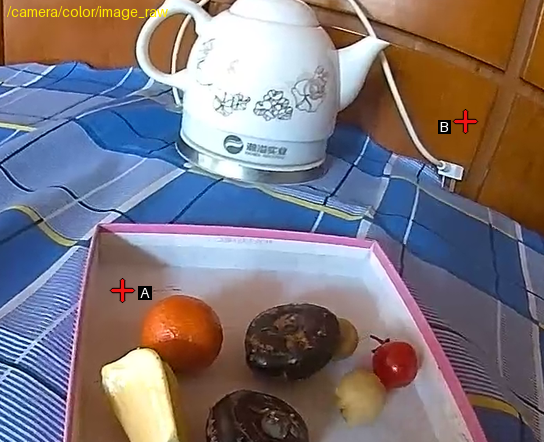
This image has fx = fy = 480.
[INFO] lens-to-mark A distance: 10.7 inches
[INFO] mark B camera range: 22.1 inches
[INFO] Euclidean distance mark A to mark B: 18.6 inches
